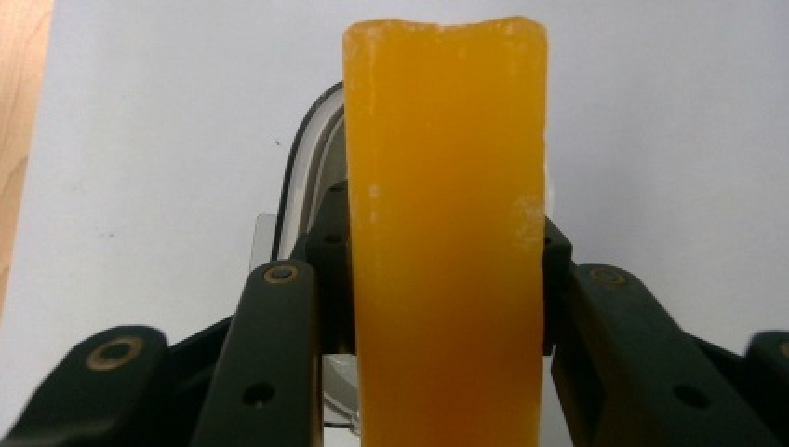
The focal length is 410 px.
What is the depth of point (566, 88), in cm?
17.5
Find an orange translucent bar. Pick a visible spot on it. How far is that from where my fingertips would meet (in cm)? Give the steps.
Where the fingertips would meet: at (412, 206), depth ≈ 10.8 cm
Orange translucent bar: at (445, 84), depth ≈ 7.0 cm
Forward = object depth − fingertip depth = 7.0 − 10.8 = -3.8 cm
Right of the fingertips ≈ 0.4 cm
Down from the fingertips ≈ -1.9 cm
Straight-line distance = √(forward² + right² + down²) = √((-3.8)² + 0.4² + (-1.9)²) = 4.3 cm
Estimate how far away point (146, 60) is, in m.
0.201
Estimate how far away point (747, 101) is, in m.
0.166
